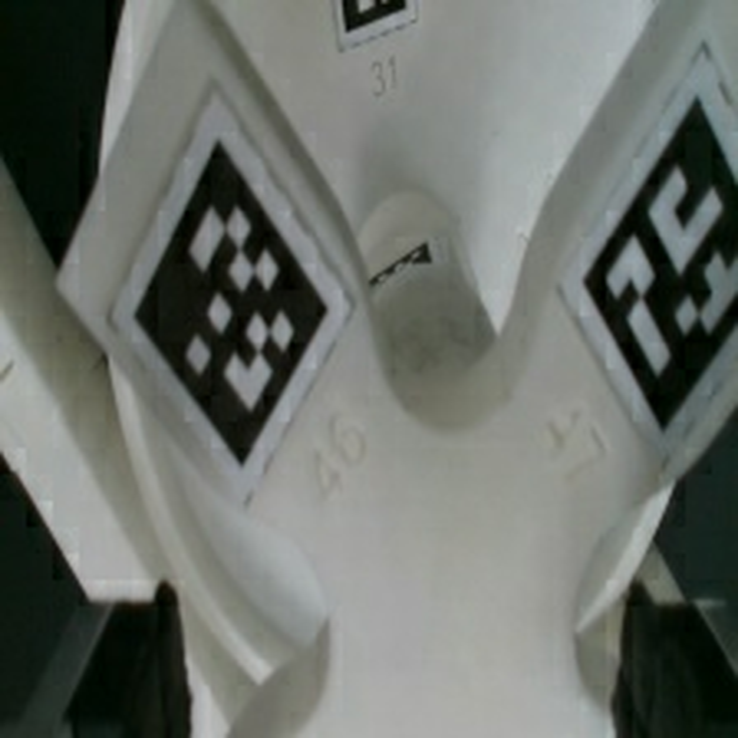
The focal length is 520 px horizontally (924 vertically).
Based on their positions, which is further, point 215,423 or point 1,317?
point 1,317

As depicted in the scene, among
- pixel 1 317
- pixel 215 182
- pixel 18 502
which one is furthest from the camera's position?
pixel 18 502

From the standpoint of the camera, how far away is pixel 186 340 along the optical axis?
0.252 ft

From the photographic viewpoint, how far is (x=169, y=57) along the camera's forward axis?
0.070 m

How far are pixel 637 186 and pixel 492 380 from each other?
0.026 meters

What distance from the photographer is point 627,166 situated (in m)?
0.072

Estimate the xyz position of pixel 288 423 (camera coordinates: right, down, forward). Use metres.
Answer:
(-0.013, 0.005, 0.079)

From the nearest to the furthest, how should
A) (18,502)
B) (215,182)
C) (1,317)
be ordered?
1. (215,182)
2. (1,317)
3. (18,502)

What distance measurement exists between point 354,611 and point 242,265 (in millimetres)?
36

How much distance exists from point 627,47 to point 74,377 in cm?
19.8

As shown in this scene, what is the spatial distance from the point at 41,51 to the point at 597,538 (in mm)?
186

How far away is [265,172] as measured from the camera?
0.072 meters

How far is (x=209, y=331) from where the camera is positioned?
7.6 centimetres

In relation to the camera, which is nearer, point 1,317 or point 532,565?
point 532,565

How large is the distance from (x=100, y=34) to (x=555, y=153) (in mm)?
154

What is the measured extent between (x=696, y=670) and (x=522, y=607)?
1.03 inches

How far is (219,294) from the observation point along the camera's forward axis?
7.6 cm

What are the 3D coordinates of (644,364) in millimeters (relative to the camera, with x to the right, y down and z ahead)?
(40, 0, 78)

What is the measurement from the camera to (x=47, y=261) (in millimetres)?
183

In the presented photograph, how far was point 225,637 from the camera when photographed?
208mm

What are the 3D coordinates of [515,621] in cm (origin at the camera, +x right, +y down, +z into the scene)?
(2.4, 2.4, 8.7)

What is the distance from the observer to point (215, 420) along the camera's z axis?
0.079 m
